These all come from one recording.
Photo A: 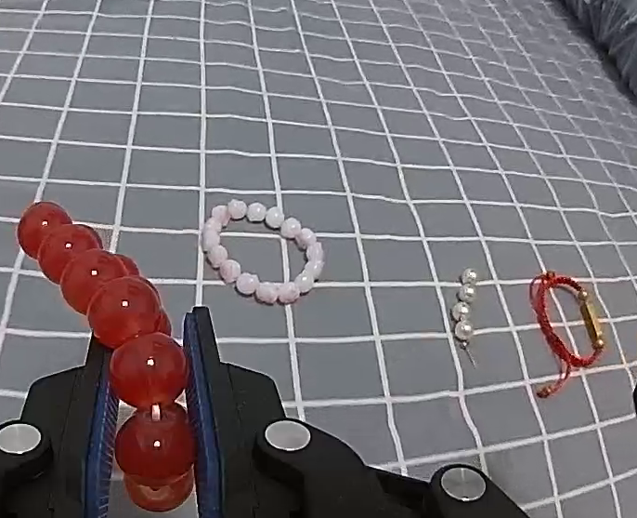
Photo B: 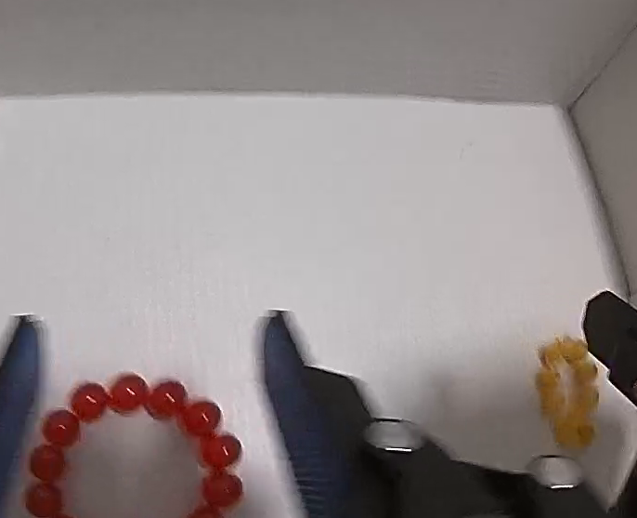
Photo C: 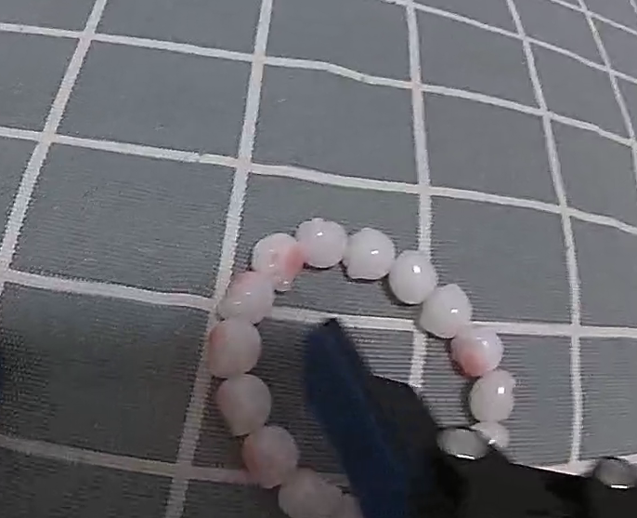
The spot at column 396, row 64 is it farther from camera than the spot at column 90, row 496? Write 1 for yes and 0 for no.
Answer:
1
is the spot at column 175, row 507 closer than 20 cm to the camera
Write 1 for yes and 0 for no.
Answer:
1
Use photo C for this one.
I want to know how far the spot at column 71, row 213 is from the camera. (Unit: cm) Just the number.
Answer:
12.1
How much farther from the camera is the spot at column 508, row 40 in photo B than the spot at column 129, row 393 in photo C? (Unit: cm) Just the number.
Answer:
13.9
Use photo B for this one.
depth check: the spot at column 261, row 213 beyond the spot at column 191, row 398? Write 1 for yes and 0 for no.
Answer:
1
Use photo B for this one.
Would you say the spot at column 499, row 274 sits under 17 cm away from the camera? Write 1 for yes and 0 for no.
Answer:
0
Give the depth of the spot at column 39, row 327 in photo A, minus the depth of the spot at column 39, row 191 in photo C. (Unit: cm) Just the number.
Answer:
13.8
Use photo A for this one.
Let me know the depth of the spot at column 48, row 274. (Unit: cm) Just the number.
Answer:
12.1
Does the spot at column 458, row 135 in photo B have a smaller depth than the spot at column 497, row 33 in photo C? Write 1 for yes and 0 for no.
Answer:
0
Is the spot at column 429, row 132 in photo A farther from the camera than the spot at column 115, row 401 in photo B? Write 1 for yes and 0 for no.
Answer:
1
